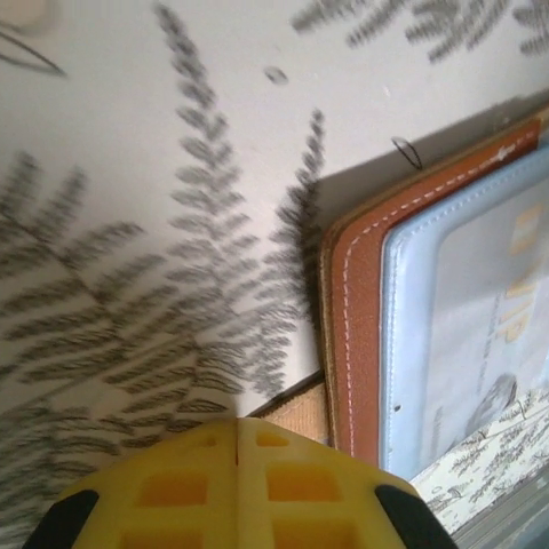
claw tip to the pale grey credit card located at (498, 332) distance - 8.1 cm.
